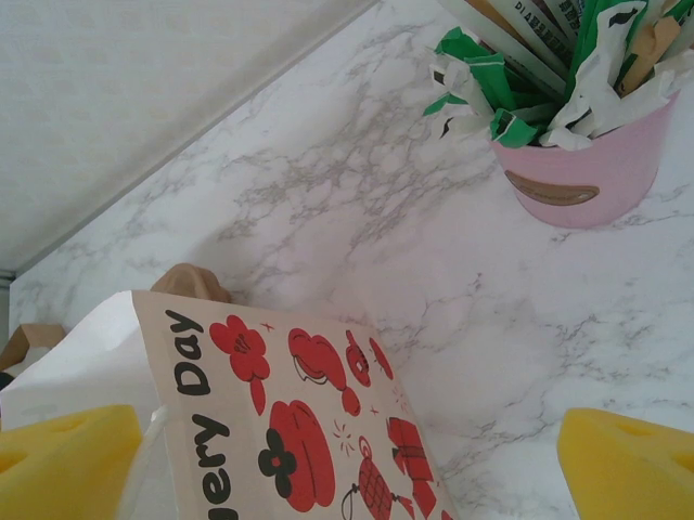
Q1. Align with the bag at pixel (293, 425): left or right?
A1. left

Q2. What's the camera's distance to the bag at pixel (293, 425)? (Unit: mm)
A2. 227 mm

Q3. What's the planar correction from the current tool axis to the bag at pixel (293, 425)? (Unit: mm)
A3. 30 mm to the left, 102 mm down

